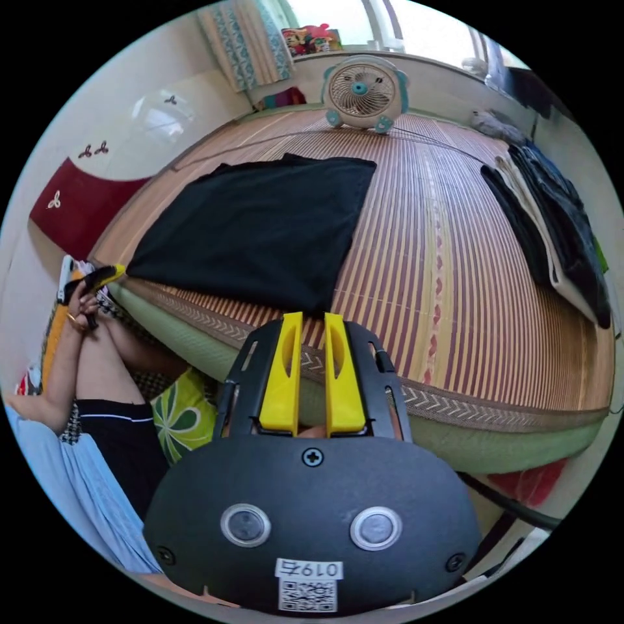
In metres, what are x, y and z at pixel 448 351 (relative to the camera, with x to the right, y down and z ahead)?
(0.228, 0.061, 0.260)

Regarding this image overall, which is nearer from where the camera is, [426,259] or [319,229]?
[426,259]

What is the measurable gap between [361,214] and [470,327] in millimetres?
353

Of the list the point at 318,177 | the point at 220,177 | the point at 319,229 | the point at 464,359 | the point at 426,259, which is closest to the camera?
the point at 464,359

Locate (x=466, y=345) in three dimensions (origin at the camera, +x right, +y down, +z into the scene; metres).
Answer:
(0.268, 0.052, 0.255)

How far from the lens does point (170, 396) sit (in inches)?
20.83

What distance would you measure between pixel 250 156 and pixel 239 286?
83.5 centimetres

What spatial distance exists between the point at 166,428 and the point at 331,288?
76.1 cm

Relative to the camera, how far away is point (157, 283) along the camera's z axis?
49.2 cm

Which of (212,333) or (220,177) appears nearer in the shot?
(212,333)

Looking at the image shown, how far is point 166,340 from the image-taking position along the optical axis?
1.618 feet

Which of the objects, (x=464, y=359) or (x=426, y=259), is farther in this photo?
(x=426, y=259)

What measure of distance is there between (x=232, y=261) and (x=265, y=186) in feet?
1.011

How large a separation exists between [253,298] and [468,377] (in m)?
0.435

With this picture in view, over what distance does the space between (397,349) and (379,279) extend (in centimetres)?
13.7

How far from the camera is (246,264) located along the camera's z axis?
0.398 meters

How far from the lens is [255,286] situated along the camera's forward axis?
37.2 cm

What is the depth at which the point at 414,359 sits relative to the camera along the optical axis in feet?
0.890

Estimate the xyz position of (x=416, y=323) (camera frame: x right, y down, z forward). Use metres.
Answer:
(0.179, 0.013, 0.292)

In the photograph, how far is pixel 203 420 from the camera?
1.579 ft

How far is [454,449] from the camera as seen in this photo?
0.212 metres

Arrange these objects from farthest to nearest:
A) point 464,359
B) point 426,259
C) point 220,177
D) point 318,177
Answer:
point 220,177, point 318,177, point 426,259, point 464,359

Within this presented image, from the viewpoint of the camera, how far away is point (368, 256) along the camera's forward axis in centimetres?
36.1
